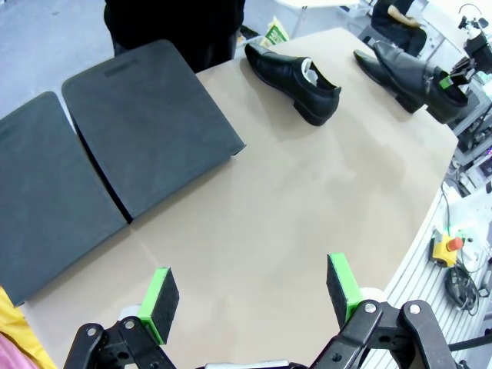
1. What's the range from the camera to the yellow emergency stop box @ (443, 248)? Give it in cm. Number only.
65.0
